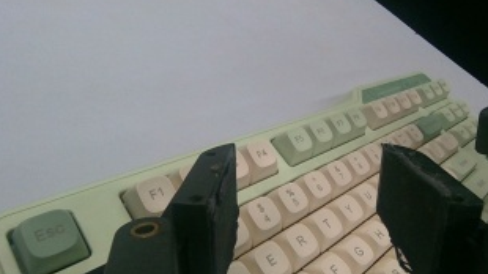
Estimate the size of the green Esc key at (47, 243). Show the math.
Physical size ≈ 1.9 cm
Edges: (35, 216), (60, 269)
Size in pixels = √((60 - 35)² + (269 - 216)²) = 59 px
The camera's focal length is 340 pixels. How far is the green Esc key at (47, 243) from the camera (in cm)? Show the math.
Distance from the camera = focal length × physical size / size in pixels = 340 × 1.9 / 59 = 10.9 cm
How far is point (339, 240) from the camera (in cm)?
16.8
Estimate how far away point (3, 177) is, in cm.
15.5
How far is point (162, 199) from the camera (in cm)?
13.4
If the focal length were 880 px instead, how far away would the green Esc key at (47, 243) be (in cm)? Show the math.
Distance from the camera = focal length × physical size / size in pixels = 880 × 1.9 / 59 = 28.3 cm
